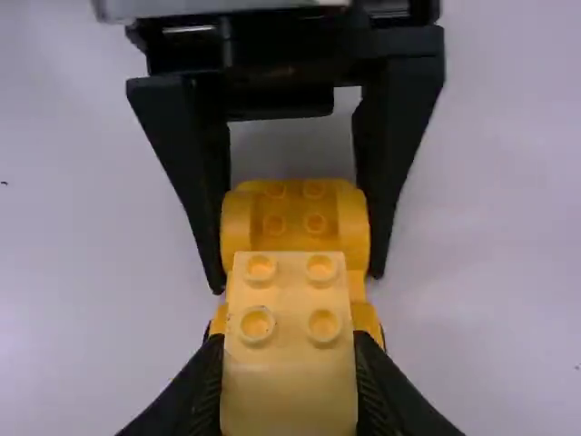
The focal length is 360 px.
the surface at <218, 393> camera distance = 7.5 cm.
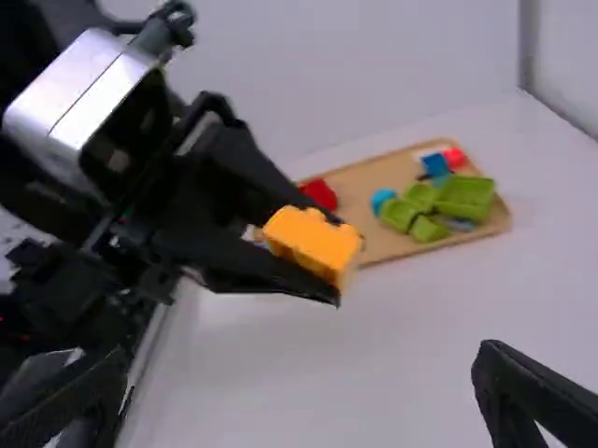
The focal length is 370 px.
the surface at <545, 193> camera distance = 49.8 cm.
